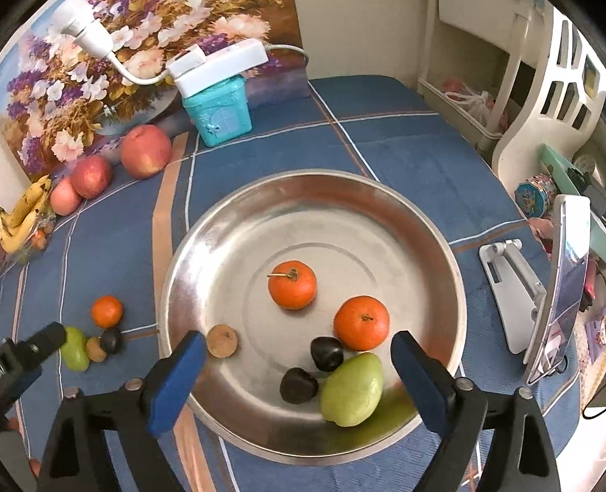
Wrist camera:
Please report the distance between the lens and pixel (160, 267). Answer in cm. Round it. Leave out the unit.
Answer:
22
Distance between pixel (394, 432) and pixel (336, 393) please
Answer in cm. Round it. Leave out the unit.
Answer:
5
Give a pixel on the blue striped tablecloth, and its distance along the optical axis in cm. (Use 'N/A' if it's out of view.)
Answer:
(398, 150), 27 cm
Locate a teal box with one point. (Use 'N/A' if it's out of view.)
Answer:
(220, 110)
